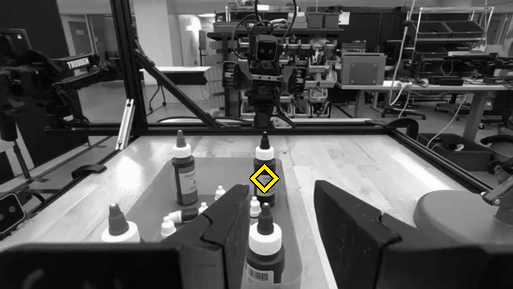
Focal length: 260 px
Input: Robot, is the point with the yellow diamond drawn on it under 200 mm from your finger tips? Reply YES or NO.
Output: NO.
